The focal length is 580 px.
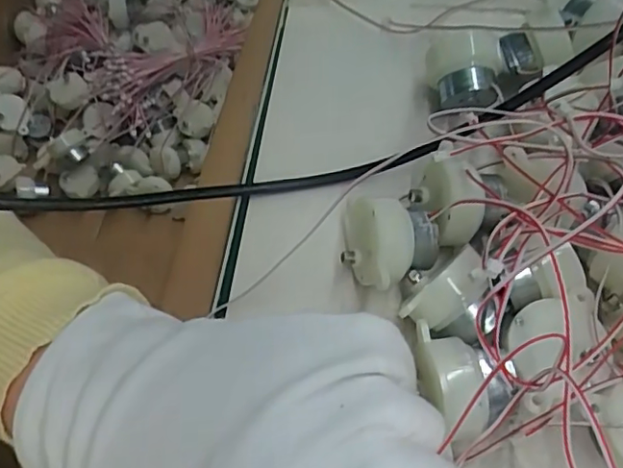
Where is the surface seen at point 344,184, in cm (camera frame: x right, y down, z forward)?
(1.4, -2.1, 24.7)

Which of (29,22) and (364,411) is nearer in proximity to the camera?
(364,411)

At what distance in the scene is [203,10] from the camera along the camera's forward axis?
0.563 metres

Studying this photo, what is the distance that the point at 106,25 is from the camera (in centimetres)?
57.3

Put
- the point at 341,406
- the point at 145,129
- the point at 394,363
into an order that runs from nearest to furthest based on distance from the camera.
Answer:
the point at 341,406
the point at 394,363
the point at 145,129

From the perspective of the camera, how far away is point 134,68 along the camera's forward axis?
0.510 m

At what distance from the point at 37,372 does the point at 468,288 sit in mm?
135

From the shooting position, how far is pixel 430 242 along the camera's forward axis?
0.685 ft

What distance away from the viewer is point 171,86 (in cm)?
53.5

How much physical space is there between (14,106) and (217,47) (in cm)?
18.9

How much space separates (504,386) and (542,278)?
43mm

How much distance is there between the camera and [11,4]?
54.9 cm

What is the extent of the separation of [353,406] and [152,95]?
1.445 ft

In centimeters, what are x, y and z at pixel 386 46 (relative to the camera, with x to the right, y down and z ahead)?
(3.9, -9.6, 29.6)

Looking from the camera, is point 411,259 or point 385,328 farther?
point 411,259

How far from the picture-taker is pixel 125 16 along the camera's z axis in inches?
22.09

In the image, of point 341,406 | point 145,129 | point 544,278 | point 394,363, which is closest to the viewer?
point 341,406

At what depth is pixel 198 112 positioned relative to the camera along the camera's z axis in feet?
1.705

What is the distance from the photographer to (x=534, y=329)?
18.7 centimetres

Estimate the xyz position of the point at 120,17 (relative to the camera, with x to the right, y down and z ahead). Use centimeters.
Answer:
(-18.2, -20.7, 56.1)

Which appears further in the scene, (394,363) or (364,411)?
(394,363)

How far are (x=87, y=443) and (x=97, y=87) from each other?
424 millimetres

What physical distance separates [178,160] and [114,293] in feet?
1.134
